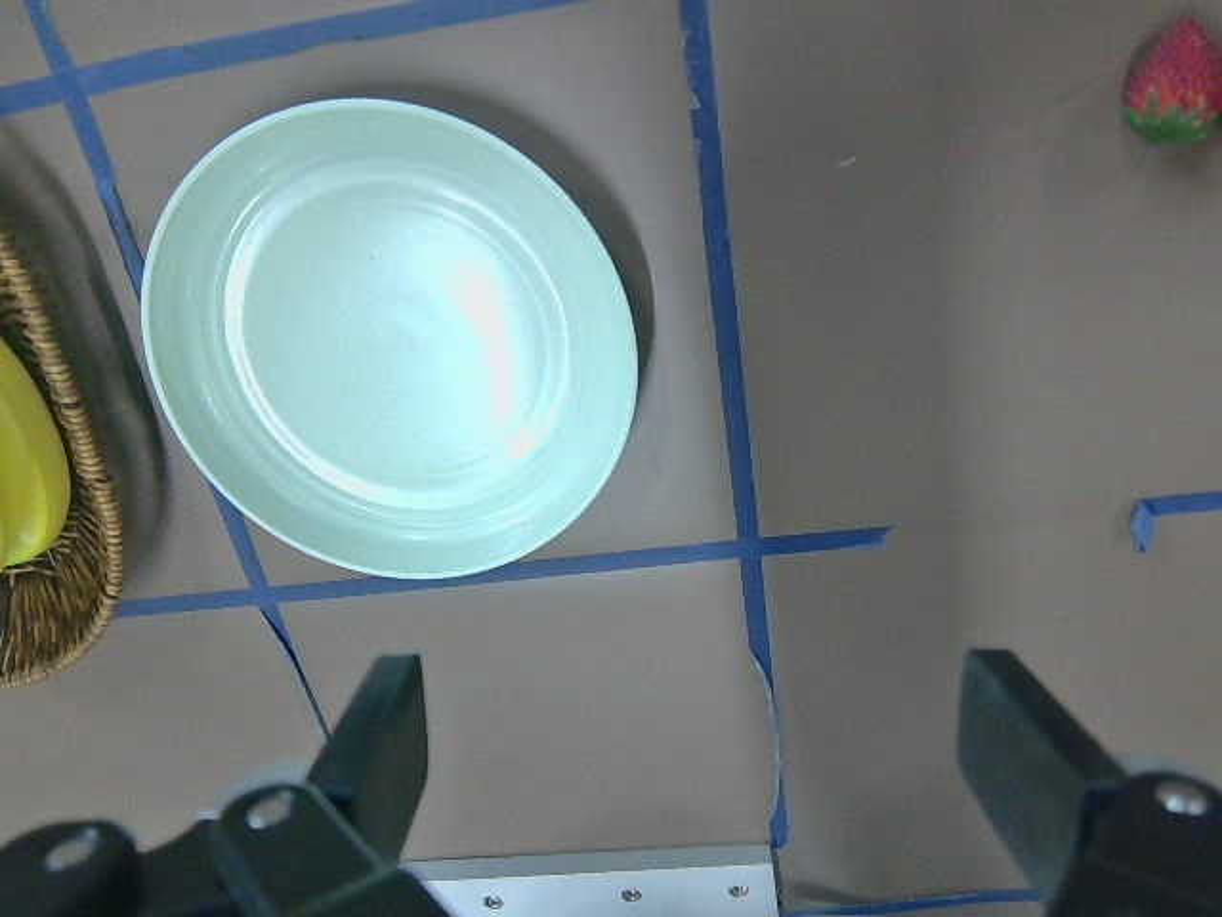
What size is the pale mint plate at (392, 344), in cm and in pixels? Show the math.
Actual size ~ 19.5 cm
Opposite edges: (206, 156), (571, 520)
Size in pixels = sqrt((571 - 206)**2 + (520 - 156)**2) = 515 px
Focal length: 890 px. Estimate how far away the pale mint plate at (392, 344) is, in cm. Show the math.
Depth = focal length * actual size / size in pixels = 890 * 19.5 / 515 = 33.7 cm
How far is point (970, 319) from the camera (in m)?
0.354
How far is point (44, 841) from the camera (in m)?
0.091
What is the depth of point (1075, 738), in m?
0.113
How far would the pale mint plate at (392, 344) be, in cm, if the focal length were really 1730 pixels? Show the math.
Depth = focal length * actual size / size in pixels = 1730 * 19.5 / 515 = 65.5 cm
